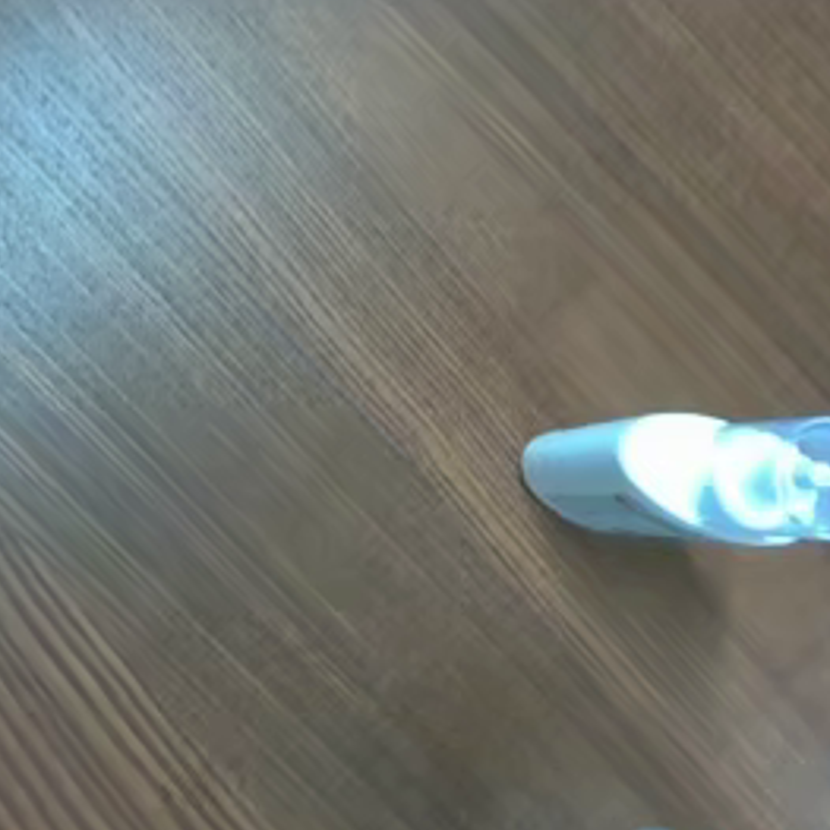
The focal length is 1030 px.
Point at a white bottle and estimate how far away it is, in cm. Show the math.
Pixel: (670, 471)
Endpoints: (702, 537), (705, 417)
Span in the image = sqrt((705 - 702)^2 + (537 - 417)^2) = 120 px
Physical span: about 3.3 cm
Depth = focal length * physical span / span in the image = 1030 * 3.3 / 120 = 28.3 cm
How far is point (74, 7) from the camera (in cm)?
37.0
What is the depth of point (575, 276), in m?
0.39
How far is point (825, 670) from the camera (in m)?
0.39
